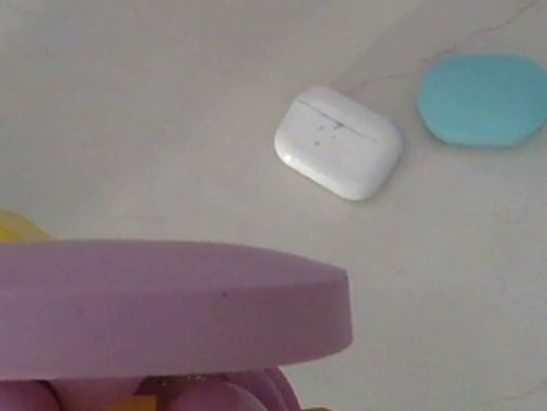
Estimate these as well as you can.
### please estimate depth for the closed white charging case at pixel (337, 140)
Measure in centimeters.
33.9 centimeters

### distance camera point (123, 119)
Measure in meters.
0.390 meters

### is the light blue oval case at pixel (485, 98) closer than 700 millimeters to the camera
yep

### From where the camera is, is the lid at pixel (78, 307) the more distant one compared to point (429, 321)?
nope

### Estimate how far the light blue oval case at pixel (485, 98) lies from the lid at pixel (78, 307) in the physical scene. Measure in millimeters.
292 millimeters

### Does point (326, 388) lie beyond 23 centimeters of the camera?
yep

